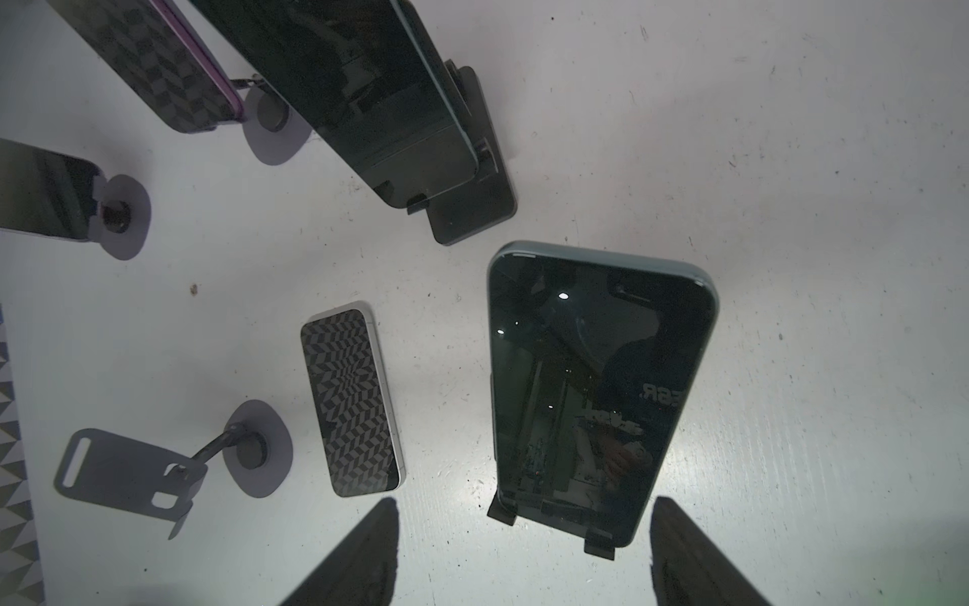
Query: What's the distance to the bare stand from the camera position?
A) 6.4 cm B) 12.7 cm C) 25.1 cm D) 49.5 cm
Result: C) 25.1 cm
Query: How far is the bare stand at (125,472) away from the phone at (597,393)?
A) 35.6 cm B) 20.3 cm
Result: A) 35.6 cm
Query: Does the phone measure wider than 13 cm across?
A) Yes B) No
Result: B) No
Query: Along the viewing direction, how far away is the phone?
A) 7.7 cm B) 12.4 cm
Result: B) 12.4 cm
